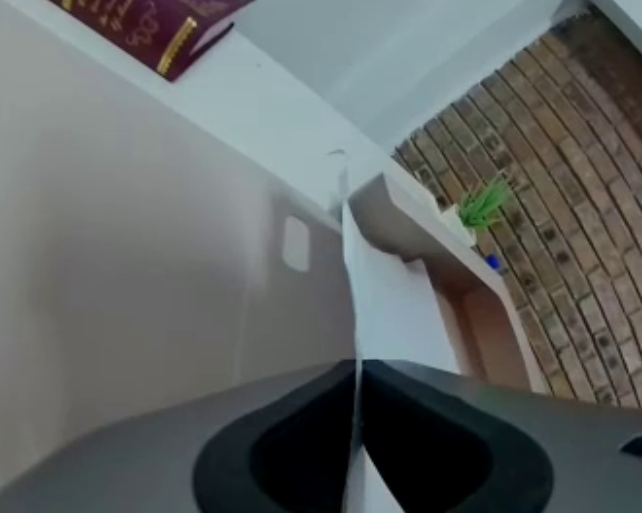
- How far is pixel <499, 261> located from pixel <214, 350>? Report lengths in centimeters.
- About 86.0 centimetres.
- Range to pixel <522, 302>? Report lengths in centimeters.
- Roughly 74.2 centimetres.
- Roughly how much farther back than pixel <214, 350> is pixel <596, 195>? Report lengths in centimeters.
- The gap is 45.9 centimetres.
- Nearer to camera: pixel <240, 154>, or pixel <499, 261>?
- Pixel <240, 154>, by the look of it.
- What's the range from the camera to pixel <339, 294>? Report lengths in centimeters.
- Its depth is about 18.2 centimetres.
